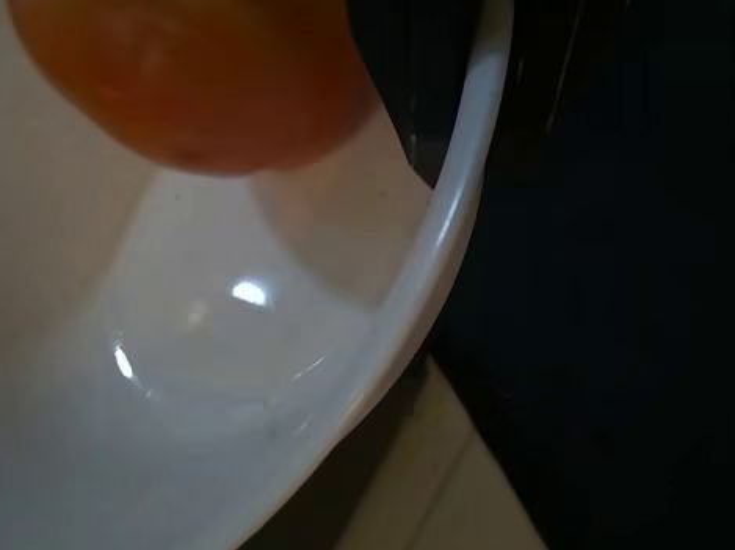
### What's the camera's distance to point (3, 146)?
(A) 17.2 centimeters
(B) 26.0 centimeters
A

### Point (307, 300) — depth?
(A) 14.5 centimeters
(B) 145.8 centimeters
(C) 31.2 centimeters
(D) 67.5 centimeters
A

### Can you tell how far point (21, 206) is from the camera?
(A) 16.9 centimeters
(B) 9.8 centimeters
A

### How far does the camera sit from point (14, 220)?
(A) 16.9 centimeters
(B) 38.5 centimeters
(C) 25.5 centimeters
A

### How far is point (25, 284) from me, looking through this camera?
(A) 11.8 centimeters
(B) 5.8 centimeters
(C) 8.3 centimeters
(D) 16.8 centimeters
D

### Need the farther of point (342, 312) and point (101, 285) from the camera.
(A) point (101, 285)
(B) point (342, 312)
A

